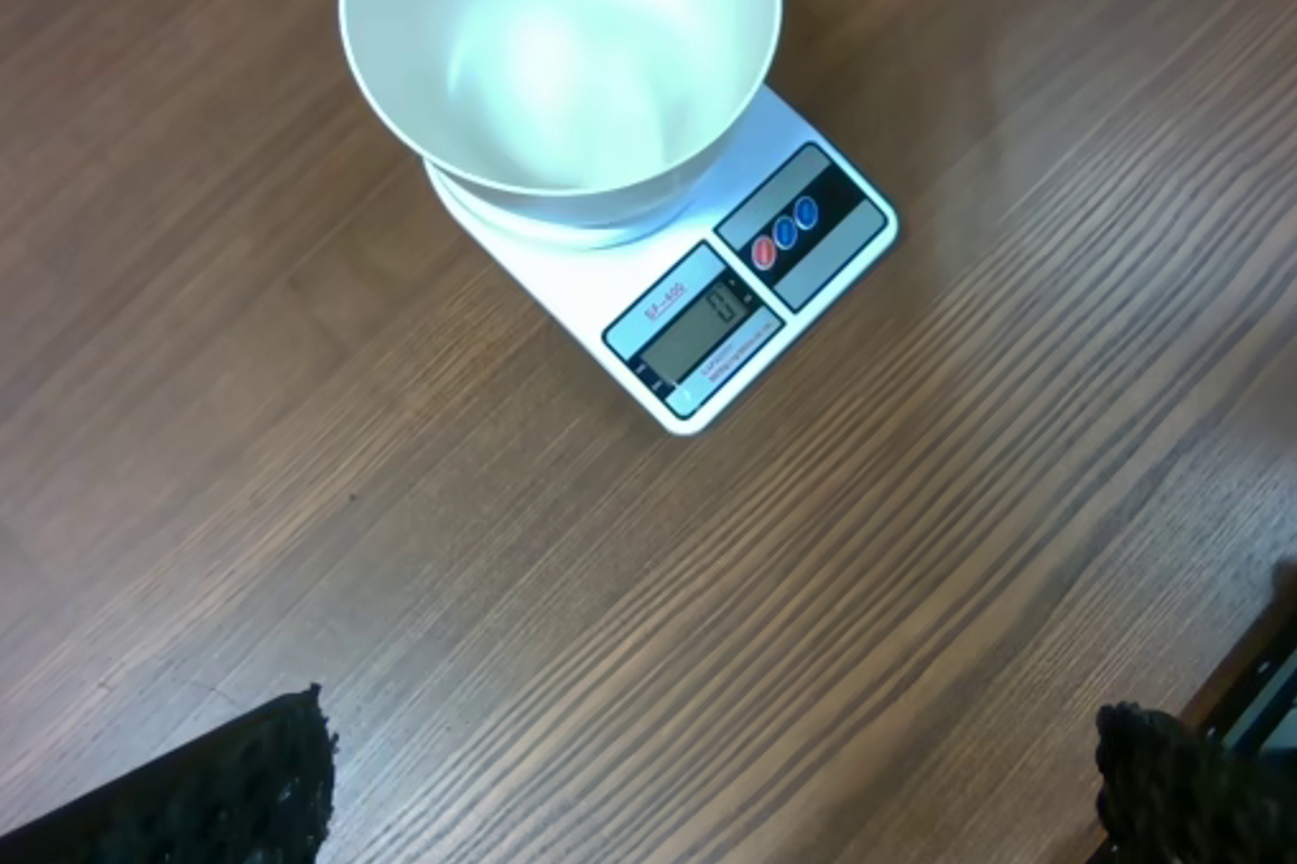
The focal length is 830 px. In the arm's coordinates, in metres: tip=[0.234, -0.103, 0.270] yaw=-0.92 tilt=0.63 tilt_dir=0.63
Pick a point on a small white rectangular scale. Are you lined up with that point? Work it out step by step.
Small white rectangular scale: pixel (689, 304)
Where the gripper would land if lowered vertically: (718, 634)
Gap right in the image ≈ -0.016 m
Gap up in the image ≈ 0.148 m
Image right, in the arm's axes = (cos(yaw), sin(yaw)) = (cos(-0.92), sin(-0.92)) = (0.606, -0.796)
Image up, in the arm's axes = (-sin(yaw), cos(yaw)) = (0.796, 0.606)
Move = gap right × image right + gap up × image up = -0.016 × (0.606, -0.796) + 0.148 × (0.796, 0.606) = (0.108, 0.102) m
Target = tip + move = (0.234, -0.103) + (0.108, 0.102) = (0.342, -0.001) m
Length of the move = √(0.108² + 0.102²) = 0.149 m
Lined up (within 0.02 m)? 0.149 ≥ 0.02, so no
